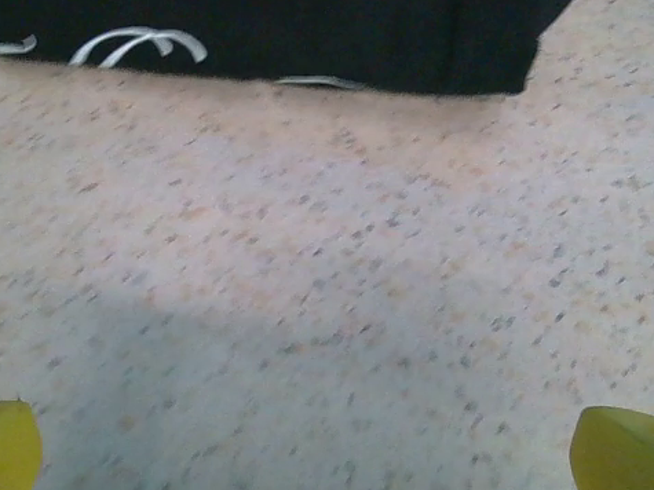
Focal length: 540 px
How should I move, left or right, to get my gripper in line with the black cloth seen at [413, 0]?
right
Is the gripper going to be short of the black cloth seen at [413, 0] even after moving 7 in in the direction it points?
nope
